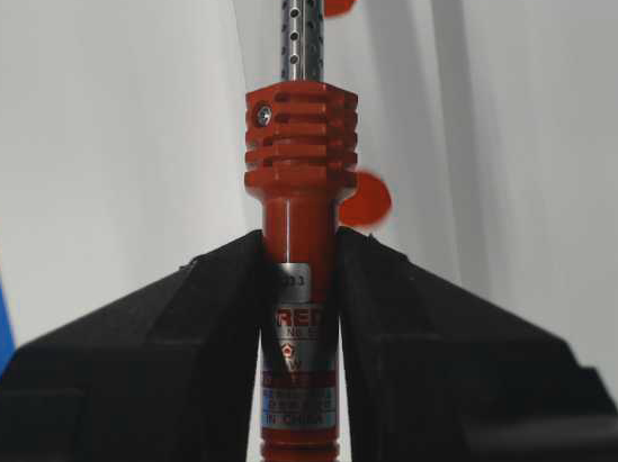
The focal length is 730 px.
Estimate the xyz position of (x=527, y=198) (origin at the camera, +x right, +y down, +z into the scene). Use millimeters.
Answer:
(68, -10, 228)

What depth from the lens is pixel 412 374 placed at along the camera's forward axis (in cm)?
7.7

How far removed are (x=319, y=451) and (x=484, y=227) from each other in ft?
0.361

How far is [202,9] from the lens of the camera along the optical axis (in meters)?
0.217

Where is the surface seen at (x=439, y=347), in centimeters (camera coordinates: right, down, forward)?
(1.4, 1.3, 8.1)

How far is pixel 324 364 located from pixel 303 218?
0.030m

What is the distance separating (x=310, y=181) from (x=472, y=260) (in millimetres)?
99

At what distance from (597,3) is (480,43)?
0.037 m

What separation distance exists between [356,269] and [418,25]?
11.1cm

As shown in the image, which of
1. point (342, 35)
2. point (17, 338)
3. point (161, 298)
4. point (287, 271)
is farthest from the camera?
point (17, 338)

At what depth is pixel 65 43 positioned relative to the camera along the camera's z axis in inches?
8.55

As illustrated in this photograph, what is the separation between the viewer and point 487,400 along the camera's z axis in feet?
0.242

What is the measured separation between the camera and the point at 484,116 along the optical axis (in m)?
0.224

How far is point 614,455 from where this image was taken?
2.62 inches

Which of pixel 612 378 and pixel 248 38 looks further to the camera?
pixel 612 378

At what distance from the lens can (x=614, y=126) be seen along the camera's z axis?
0.227m

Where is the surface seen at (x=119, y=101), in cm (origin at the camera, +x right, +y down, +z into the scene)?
(-5.7, -3.9, 22.0)

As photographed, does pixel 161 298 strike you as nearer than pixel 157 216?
Yes

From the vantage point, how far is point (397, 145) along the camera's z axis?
0.684ft

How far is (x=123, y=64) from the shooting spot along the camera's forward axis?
0.717 ft

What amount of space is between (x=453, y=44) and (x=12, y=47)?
13.2 centimetres

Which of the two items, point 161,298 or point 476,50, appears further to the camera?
point 476,50

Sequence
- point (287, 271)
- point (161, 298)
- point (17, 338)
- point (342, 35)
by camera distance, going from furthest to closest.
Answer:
1. point (17, 338)
2. point (342, 35)
3. point (287, 271)
4. point (161, 298)
